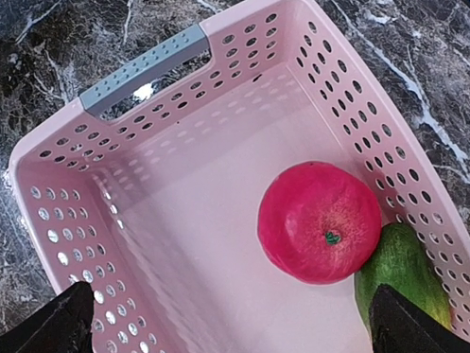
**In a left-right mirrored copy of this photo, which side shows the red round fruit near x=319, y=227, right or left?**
left

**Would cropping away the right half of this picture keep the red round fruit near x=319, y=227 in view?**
no

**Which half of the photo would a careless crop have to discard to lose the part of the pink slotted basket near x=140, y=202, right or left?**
left

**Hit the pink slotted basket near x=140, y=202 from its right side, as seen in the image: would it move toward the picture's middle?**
no

